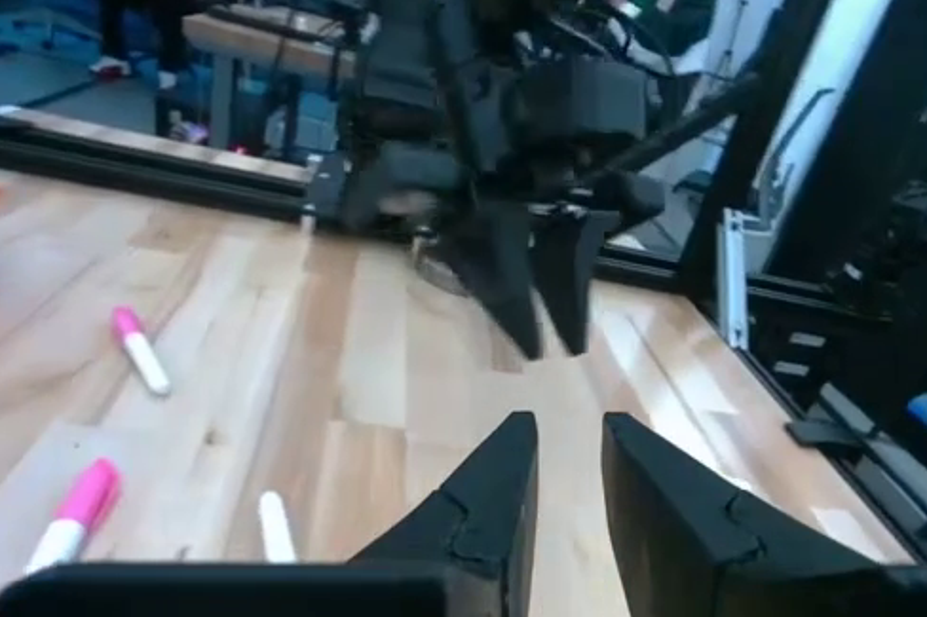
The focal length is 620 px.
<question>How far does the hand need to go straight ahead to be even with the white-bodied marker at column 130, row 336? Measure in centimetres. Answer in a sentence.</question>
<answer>The remaining forward travel before the fingers are even with the white-bodied marker at column 130, row 336 is 23.9 cm.</answer>
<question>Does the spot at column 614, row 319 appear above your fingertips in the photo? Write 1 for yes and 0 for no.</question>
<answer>1.</answer>
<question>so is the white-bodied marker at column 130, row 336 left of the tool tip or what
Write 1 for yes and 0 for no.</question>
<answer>1</answer>
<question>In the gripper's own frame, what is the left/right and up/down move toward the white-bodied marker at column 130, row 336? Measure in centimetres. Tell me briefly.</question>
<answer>It's 23.8 cm to the left and 6.7 cm down.</answer>
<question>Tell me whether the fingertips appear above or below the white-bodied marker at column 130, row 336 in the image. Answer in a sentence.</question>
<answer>In the image, the fingertips are below the white-bodied marker at column 130, row 336.</answer>
